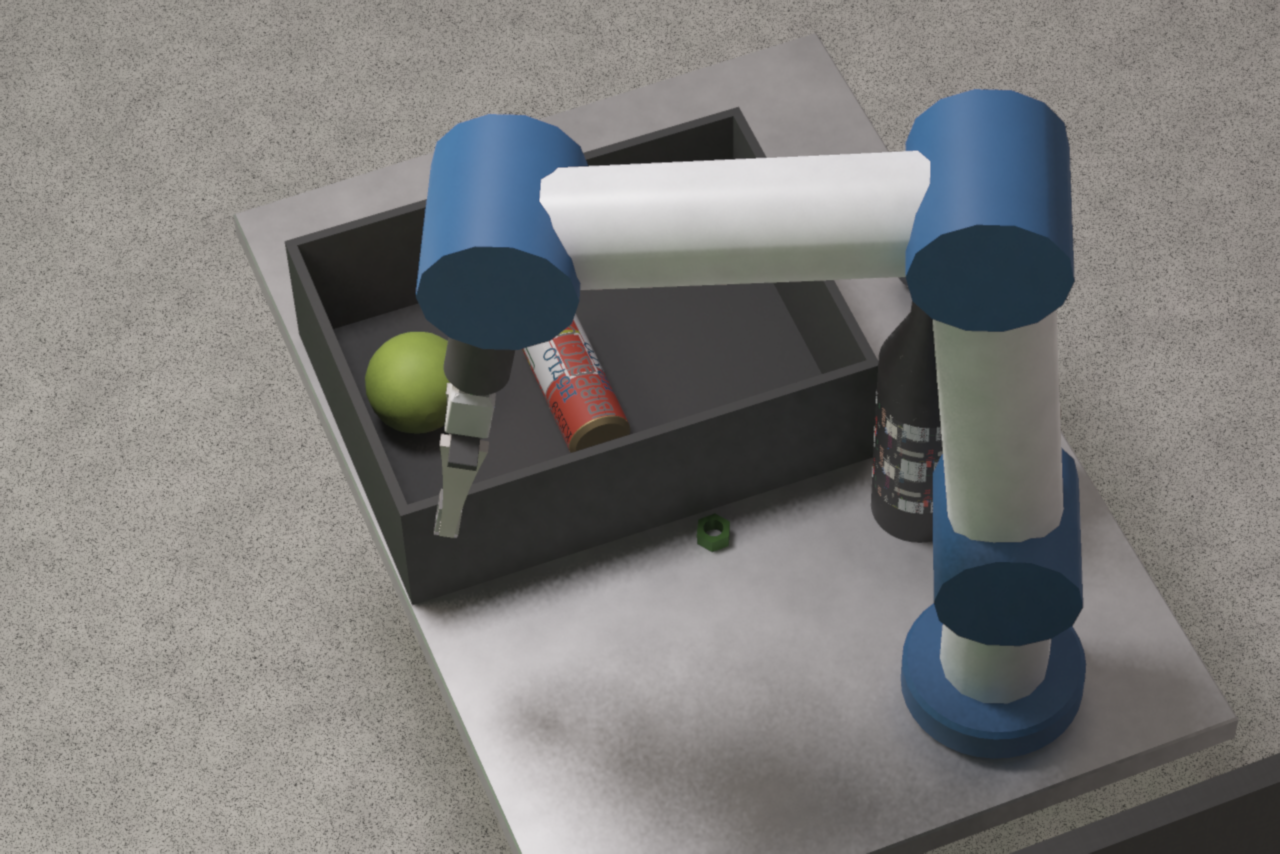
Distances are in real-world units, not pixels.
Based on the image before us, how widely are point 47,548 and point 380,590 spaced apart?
1.166 feet

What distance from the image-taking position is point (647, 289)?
2.938 meters

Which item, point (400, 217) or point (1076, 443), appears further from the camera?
point (1076, 443)

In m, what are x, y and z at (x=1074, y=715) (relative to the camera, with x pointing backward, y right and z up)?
(-2.659, 0.334, -0.222)

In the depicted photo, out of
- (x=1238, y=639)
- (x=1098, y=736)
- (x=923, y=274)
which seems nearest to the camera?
(x=923, y=274)

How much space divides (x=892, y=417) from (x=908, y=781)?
0.915ft

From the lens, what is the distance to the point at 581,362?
111.18 inches

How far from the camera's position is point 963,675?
2.623 m

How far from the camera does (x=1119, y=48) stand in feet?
13.174

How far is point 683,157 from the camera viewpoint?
9.570 feet

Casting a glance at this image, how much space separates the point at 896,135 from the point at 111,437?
0.955 m

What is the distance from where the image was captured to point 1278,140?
12.868 feet

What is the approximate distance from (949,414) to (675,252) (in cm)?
25.3

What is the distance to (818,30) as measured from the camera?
4043 millimetres

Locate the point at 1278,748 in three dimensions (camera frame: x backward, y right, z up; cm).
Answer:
(-342.6, 63.2, -31.8)

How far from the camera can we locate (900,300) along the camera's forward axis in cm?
292.9

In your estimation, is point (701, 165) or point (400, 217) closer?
point (701, 165)
